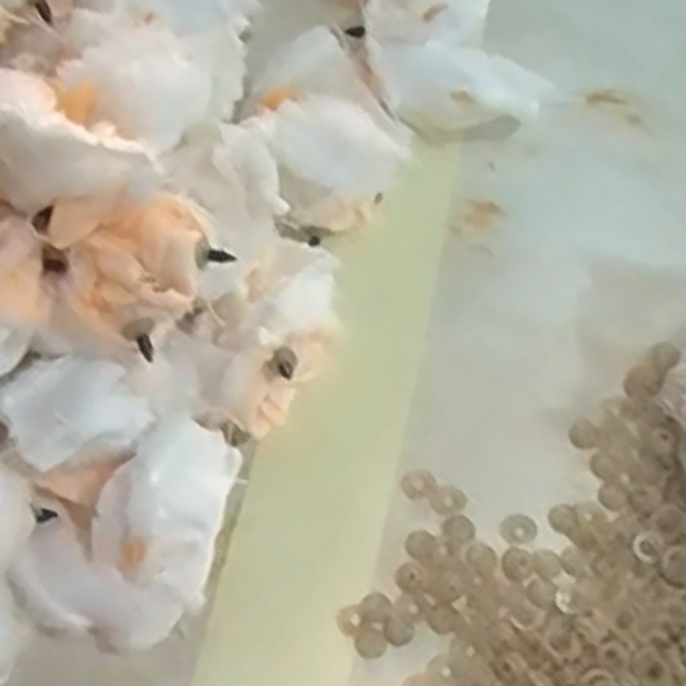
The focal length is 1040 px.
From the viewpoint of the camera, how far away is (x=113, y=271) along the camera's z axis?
0.917 ft

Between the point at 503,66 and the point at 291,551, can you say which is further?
the point at 503,66

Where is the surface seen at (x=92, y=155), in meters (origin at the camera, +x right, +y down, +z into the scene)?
(-0.063, -0.047, 0.260)

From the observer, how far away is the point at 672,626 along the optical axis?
302 millimetres

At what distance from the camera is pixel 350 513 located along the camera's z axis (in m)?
0.31

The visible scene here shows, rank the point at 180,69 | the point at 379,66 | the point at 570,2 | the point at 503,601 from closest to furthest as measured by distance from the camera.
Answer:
the point at 180,69 → the point at 503,601 → the point at 379,66 → the point at 570,2

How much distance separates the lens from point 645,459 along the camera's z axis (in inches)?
12.81

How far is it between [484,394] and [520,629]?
2.91 inches

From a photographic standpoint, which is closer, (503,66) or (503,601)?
(503,601)

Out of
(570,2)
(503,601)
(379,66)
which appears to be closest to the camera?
(503,601)

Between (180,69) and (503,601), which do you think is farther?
(503,601)

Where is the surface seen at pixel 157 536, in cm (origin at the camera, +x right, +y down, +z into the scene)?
(-5.0, 5.2, 27.4)

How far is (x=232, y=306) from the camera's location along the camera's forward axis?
1.018 ft

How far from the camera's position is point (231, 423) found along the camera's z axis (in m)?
0.30

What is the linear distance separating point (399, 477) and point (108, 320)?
10.1 centimetres

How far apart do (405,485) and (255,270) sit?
8.1 centimetres

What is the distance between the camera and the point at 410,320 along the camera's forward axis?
13.45 inches

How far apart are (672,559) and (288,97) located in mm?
182

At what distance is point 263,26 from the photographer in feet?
1.23

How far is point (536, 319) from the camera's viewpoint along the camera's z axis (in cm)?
34.7

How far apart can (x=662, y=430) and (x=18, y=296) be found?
7.72 inches

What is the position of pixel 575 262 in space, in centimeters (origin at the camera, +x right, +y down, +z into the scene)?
(7.7, -2.7, 35.8)

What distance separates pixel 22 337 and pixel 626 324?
0.19m
